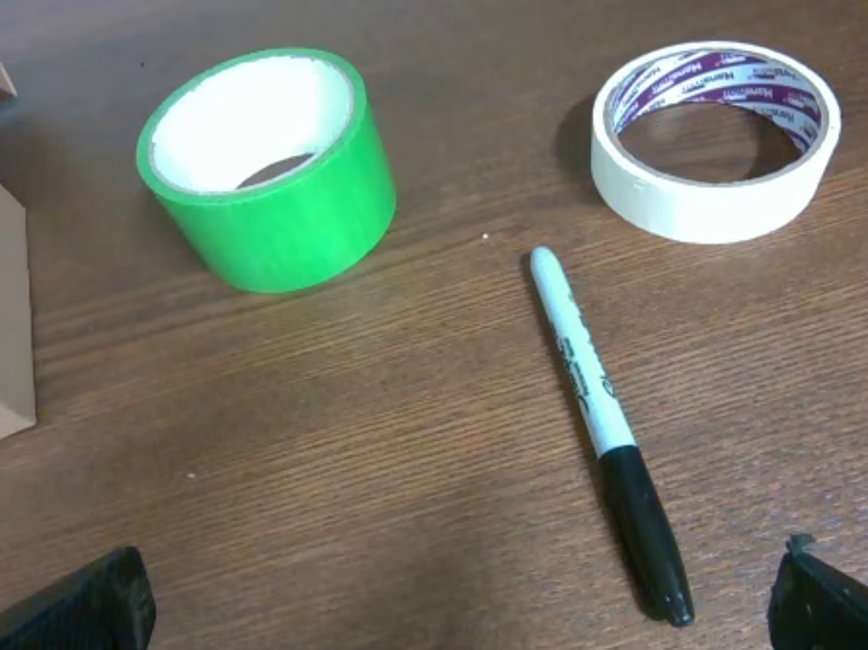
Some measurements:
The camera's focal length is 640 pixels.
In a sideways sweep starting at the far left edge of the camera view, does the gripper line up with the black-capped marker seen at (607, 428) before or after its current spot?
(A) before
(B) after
(B)
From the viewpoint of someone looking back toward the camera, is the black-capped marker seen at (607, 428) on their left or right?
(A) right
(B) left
(B)
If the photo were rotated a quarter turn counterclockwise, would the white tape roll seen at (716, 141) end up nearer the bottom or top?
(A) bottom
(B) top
(B)
